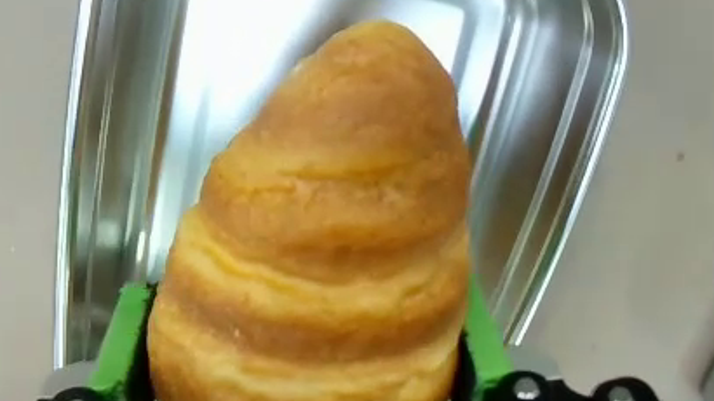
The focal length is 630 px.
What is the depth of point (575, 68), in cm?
14.7
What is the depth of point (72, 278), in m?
0.162
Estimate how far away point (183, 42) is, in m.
0.191
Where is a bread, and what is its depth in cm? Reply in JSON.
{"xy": [307, 319], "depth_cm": 9.8}
